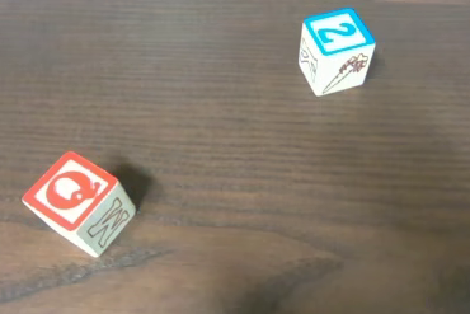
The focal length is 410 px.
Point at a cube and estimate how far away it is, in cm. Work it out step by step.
Location: (337, 43)
Edge pixels: (326, 12), (345, 88)
Apparent size = √((345 - 326)² + (88 - 12)²) = 78 px
Physical size ≈ 4.0 cm
Distance = focal length · physical size / apparent size = 410 · 4.0 / 78 = 21.0 cm
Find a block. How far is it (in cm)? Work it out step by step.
Location: (78, 198)
Edge pixels: (47, 171), (118, 233)
Apparent size = √((118 - 47)² + (233 - 171)²) = 94 px
Physical size ≈ 4.0 cm
Distance = focal length · physical size / apparent size = 410 · 4.0 / 94 = 17.4 cm
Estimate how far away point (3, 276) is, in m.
0.187
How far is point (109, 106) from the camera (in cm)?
23.0
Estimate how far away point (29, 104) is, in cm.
23.0
